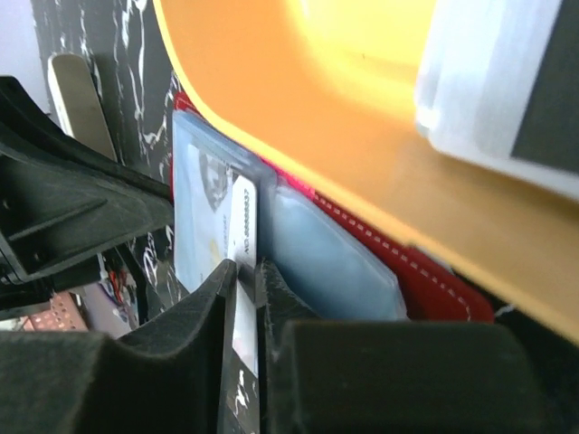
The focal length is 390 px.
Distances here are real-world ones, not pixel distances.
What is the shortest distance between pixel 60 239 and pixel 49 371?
191mm

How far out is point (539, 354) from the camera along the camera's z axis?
0.08 meters

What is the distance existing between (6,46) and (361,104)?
2.003ft

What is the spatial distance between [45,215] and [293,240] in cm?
13.7

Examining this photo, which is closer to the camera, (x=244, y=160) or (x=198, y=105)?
(x=198, y=105)

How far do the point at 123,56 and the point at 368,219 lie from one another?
0.24 metres

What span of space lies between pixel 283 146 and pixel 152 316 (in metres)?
0.32

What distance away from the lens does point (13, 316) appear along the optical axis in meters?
0.34

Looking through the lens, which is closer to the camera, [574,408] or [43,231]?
[574,408]

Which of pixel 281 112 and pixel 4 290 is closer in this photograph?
pixel 281 112

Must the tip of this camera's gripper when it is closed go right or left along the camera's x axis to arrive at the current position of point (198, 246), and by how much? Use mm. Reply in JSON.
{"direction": "left", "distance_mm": 25}

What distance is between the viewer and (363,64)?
0.10 m

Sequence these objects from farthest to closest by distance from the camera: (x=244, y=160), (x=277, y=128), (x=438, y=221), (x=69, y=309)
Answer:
(x=69, y=309) > (x=244, y=160) > (x=277, y=128) > (x=438, y=221)

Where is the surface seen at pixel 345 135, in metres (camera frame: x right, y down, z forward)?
(0.010, -0.015, 0.075)

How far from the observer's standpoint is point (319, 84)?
0.10 meters

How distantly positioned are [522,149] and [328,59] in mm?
60

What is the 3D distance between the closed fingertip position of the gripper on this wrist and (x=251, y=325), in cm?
2.5

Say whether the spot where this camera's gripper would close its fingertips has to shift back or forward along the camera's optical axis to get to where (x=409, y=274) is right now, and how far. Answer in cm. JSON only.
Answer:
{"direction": "back", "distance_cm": 5.0}

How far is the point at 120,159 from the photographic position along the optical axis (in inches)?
11.76

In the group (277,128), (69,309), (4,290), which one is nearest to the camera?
(277,128)

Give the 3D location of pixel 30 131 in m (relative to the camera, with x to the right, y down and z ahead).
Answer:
(-0.134, -0.044, 0.194)

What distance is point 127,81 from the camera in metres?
0.24

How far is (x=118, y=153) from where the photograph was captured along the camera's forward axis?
30.0 cm

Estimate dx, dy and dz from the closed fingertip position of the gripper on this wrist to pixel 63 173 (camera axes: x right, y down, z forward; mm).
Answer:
(-92, -40, 34)

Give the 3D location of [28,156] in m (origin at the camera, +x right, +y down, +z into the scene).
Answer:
(-0.122, -0.028, 0.174)

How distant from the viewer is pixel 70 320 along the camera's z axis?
725 mm

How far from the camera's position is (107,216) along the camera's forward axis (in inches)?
7.61
